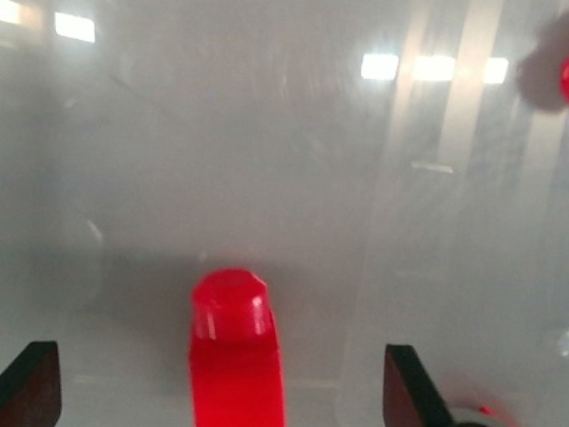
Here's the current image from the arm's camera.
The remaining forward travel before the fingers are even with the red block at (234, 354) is 2.1 cm.
